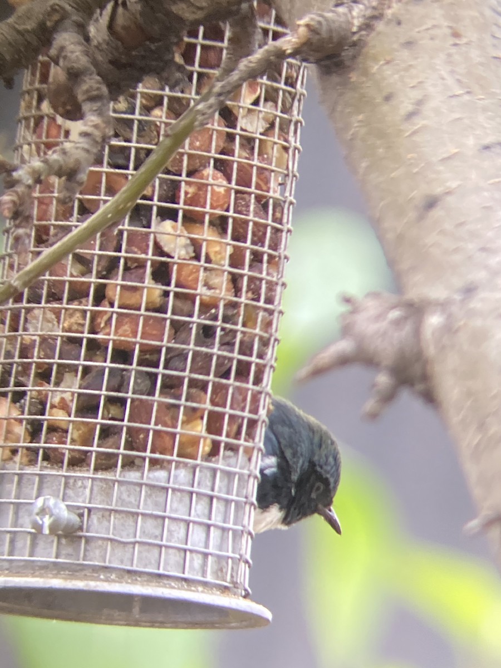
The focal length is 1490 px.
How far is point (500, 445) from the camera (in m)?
0.202
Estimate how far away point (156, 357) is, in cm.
33.1
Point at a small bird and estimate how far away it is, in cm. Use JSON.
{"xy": [296, 470], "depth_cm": 40.7}
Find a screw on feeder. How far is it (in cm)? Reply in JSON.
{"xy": [53, 517], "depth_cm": 31.1}
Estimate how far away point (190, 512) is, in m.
0.326
